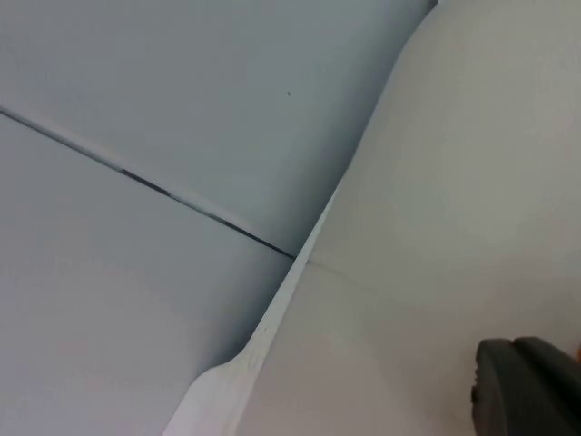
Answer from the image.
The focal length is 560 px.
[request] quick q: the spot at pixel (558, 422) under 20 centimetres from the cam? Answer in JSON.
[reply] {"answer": true}
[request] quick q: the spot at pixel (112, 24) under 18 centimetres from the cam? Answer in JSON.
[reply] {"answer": false}
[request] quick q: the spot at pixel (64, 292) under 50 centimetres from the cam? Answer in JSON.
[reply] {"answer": true}
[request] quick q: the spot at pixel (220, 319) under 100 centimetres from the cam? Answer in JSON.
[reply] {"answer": true}
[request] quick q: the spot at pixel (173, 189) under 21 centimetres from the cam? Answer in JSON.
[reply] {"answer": false}
